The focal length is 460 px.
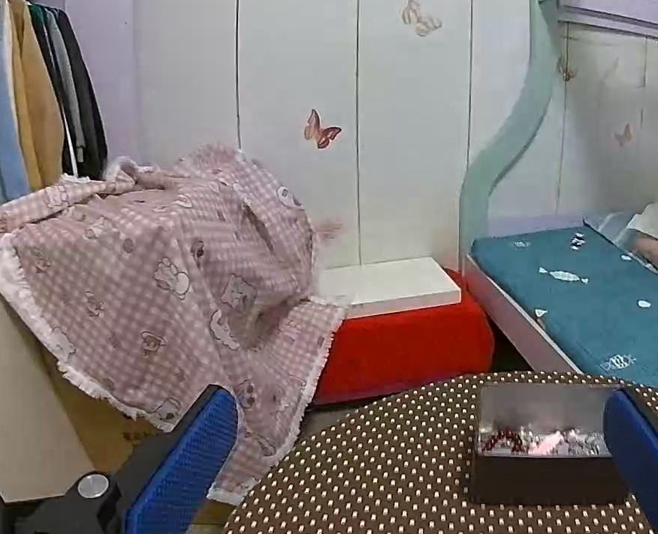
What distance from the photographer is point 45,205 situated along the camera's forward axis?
2.965 feet

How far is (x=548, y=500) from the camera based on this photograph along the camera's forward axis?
1.034 feet

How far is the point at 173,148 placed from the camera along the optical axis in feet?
4.766

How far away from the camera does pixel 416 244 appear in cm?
166.8

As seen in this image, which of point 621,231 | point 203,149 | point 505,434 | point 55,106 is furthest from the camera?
point 621,231

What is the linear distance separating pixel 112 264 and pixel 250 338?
0.471 metres

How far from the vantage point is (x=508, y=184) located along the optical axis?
1.594m

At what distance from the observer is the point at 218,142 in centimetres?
146.7

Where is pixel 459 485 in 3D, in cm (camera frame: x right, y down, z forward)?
(10.9, 19.7, 36.7)

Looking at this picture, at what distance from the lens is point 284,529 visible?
0.345 metres

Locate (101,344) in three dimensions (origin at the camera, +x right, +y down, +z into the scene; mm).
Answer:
(-470, 154, 848)

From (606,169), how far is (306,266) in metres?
1.276

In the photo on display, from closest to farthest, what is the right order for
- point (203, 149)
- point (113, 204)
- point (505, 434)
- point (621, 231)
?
point (505, 434)
point (113, 204)
point (203, 149)
point (621, 231)

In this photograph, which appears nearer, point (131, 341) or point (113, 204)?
point (131, 341)

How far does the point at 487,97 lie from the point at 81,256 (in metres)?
1.364

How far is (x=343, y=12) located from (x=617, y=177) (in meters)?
1.279

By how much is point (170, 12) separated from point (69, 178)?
675 millimetres

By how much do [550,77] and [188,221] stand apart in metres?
1.355

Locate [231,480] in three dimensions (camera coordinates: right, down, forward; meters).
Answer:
(-0.228, 0.457, 0.913)

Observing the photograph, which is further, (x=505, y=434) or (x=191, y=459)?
(x=505, y=434)

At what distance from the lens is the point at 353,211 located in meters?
1.604

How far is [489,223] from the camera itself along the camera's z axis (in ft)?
5.402

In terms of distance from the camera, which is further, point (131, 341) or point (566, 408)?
point (131, 341)
